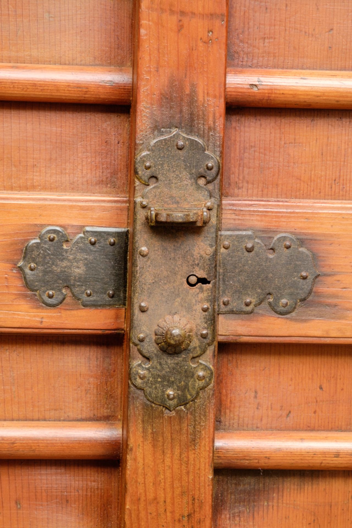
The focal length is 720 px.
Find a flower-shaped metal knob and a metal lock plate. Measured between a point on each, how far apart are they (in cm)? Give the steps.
Flower-shaped metal knob: at (173, 334), depth ≈ 66.2 cm
Metal lock plate: at (174, 269), depth ≈ 67.1 cm
Difference across the image ≈ 6.0 cm
Depth difference = 67.1 - 66.2 = 0.9 cm
Straight-line distance = √(difference across the image² + depth difference²) = √(6.0² + 0.9²) = 6.1 cm
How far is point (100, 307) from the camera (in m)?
0.70
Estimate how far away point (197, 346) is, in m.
0.68
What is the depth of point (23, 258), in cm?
69.1
